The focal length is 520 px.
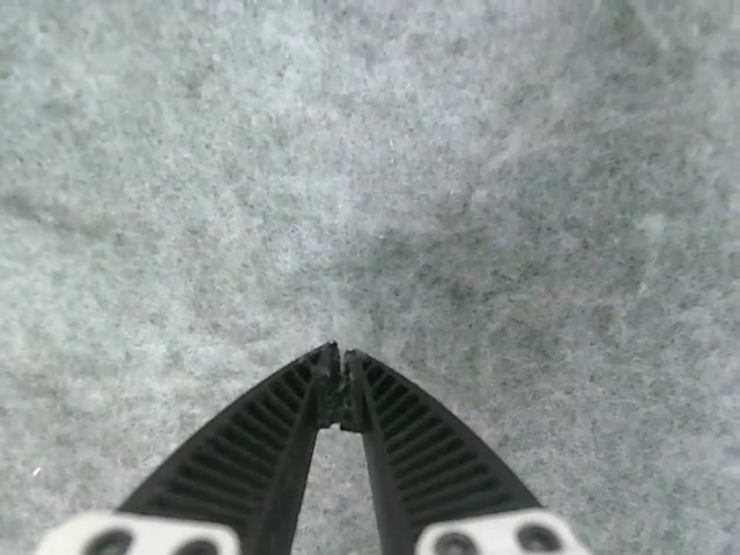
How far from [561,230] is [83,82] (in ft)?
0.423

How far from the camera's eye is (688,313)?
13.8cm

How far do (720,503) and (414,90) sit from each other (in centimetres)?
13.9

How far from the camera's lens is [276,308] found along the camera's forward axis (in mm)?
138

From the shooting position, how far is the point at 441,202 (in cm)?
13.6

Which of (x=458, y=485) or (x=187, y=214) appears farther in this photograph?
(x=187, y=214)

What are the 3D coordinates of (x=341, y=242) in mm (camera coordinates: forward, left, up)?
(138, 11, 9)

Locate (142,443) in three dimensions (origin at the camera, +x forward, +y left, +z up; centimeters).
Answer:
(14.2, 6.5, -4.5)

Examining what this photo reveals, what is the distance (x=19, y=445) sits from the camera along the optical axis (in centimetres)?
14.2

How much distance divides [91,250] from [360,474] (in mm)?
93

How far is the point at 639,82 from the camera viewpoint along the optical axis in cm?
13.1

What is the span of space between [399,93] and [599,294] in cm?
7.4

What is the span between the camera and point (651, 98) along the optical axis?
0.132 meters

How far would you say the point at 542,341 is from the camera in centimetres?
13.8

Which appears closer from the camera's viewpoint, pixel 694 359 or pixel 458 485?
pixel 458 485

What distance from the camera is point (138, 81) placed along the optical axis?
134 millimetres

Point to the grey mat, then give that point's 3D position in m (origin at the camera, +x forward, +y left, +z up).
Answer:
(520, 175), at (0.135, -0.036, 0.027)
